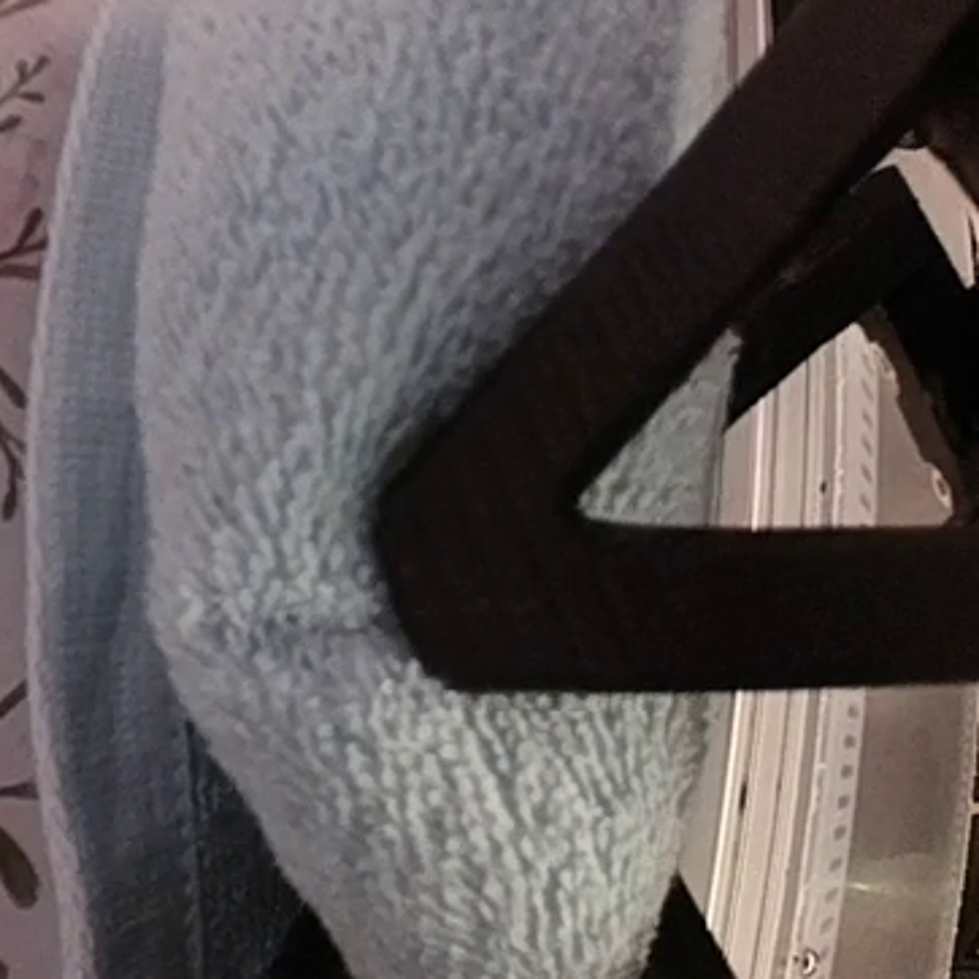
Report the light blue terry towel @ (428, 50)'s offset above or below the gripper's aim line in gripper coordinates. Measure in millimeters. For the arm to point straight at the light blue terry towel @ (428, 50), its up/down shift in gripper coordinates is 82 mm up.
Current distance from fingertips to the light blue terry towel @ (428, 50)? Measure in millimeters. The light blue terry towel @ (428, 50) is 83 mm away.
